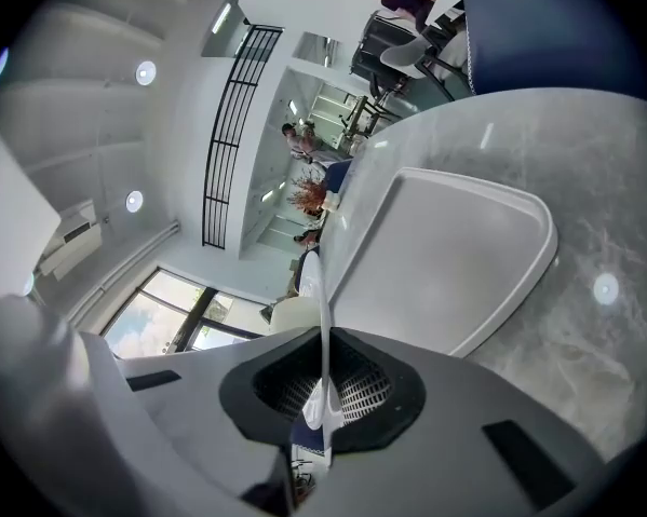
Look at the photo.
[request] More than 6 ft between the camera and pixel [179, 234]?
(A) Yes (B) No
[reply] (A)
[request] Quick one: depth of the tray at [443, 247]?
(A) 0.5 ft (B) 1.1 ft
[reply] (A)
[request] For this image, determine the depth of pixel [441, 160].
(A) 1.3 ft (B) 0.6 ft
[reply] (B)
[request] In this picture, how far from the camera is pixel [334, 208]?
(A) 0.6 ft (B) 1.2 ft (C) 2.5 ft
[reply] (C)
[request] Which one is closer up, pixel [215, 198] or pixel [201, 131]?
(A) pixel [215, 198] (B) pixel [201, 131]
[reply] (B)
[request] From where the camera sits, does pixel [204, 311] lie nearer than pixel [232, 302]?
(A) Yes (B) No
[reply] (A)
